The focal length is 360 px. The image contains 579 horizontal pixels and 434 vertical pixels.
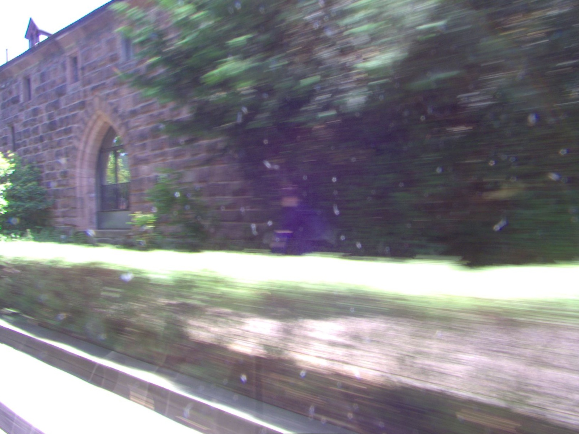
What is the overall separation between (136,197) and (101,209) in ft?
12.8

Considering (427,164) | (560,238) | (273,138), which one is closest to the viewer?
(560,238)

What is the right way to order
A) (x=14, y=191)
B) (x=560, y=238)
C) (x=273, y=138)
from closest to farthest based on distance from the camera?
(x=560, y=238)
(x=273, y=138)
(x=14, y=191)

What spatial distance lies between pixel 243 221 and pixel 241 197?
67cm

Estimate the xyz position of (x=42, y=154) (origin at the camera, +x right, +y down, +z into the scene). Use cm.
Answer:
(-1144, -278, 1711)

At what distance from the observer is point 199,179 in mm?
11252

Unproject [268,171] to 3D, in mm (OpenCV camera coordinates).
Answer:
(-482, -1033, 8437)

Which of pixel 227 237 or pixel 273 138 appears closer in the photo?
pixel 273 138

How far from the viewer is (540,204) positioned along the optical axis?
4437 mm

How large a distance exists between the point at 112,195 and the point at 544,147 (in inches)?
590

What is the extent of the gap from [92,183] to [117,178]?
1662mm

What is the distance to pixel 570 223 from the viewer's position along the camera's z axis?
4320 mm

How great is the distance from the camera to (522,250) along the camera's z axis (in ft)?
15.0

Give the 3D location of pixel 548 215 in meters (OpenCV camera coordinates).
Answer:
(3.49, -0.02, 4.63)

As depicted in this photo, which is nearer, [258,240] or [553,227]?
[553,227]

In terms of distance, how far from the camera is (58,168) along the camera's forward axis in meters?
16.3

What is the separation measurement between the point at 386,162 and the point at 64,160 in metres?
15.6

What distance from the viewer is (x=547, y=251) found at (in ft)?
14.4

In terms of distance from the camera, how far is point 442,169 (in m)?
5.20

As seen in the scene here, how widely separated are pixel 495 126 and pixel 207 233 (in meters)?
6.47

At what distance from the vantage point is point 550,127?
14.5 ft

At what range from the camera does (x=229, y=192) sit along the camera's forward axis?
417 inches

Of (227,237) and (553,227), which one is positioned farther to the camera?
(227,237)
